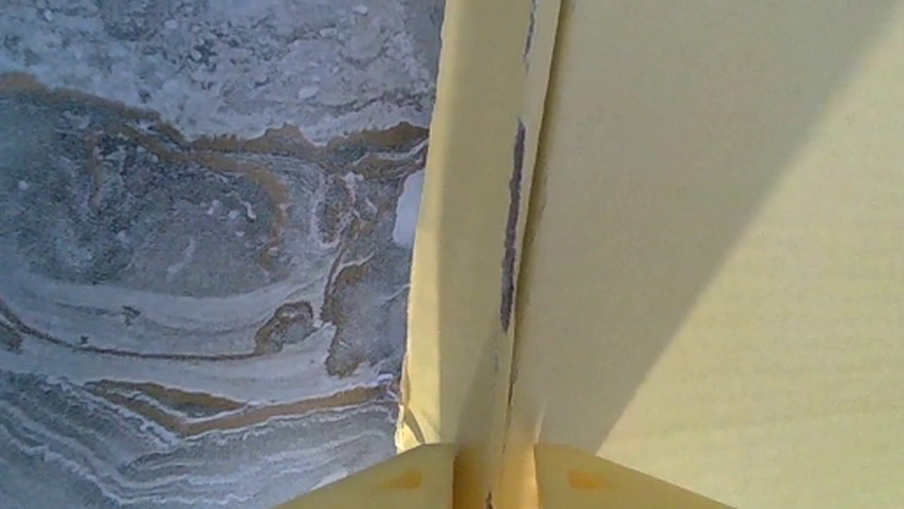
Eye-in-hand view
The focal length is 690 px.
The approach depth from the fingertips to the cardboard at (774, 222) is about 26 mm.
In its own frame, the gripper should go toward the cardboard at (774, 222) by 43 mm right and 27 mm up.
